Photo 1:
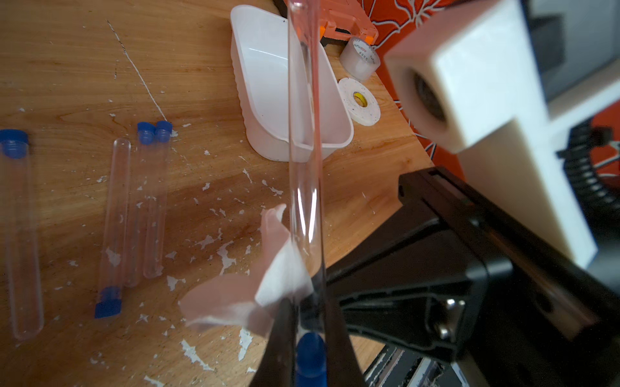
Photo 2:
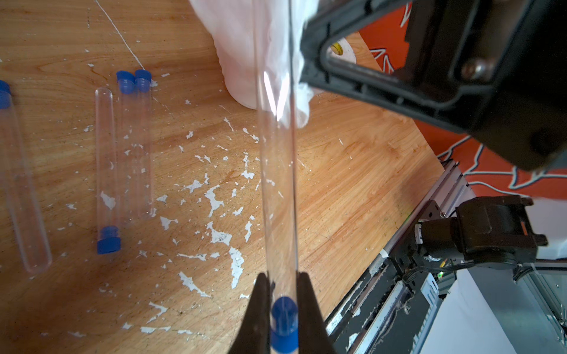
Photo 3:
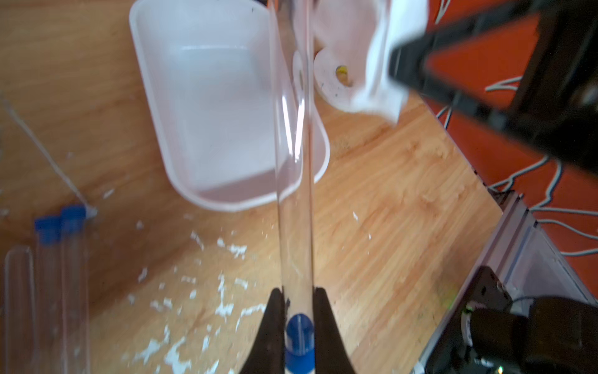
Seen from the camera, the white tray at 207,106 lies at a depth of 27.1cm.
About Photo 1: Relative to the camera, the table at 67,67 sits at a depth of 23.9cm.
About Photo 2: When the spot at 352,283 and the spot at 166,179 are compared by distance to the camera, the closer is the spot at 166,179.
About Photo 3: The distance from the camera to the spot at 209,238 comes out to 23.0cm.
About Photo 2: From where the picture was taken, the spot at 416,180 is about 44.5cm away.
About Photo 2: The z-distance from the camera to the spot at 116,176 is 19.8cm.
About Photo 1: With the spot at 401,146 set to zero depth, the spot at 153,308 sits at -32.9cm.
